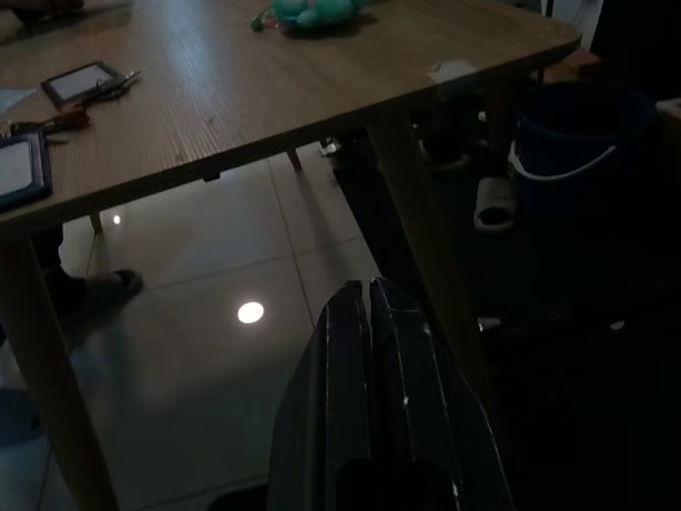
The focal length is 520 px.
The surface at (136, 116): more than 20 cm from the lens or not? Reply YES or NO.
YES
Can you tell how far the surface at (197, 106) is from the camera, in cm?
I'd estimate 39.4 cm.
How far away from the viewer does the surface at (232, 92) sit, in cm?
I'd say 40.6 cm.
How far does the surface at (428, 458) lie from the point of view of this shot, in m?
It's about 0.065 m away.
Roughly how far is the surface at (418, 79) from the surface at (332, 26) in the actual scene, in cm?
Around 15.6 cm, point to point.
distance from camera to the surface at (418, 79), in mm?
About 387 mm.
